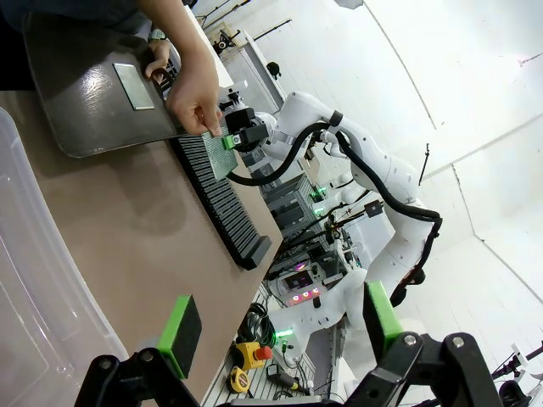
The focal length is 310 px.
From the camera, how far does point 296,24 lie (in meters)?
3.78

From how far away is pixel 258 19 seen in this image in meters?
3.87

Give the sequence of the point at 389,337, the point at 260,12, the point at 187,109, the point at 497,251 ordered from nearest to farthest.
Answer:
the point at 389,337, the point at 187,109, the point at 497,251, the point at 260,12

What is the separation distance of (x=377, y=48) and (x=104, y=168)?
163.82 inches

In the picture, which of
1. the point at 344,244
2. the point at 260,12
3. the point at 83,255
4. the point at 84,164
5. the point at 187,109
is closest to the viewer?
the point at 83,255

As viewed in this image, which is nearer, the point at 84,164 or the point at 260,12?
the point at 84,164

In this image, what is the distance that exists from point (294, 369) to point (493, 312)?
2.82m

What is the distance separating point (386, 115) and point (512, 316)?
303.6 centimetres

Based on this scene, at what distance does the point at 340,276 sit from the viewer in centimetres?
280.9

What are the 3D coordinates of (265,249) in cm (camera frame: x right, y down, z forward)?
(-1.7, 12.3, 89.8)

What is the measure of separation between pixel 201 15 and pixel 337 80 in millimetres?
2266

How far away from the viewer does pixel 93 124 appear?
1.435ft

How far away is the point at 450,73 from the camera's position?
11.362 ft

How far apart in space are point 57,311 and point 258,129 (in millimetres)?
475

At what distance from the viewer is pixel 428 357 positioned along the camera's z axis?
0.10m

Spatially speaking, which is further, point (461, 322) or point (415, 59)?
point (415, 59)

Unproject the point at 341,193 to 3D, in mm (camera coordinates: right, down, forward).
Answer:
(648, -132, 2810)

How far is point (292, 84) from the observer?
4.13 meters

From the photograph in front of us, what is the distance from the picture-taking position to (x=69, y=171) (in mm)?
409

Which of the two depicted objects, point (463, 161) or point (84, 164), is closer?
point (84, 164)

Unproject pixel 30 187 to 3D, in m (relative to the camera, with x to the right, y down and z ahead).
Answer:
(-0.249, -0.021, 0.247)

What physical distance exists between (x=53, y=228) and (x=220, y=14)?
4.67 meters

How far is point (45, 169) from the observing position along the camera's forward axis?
14.35 inches
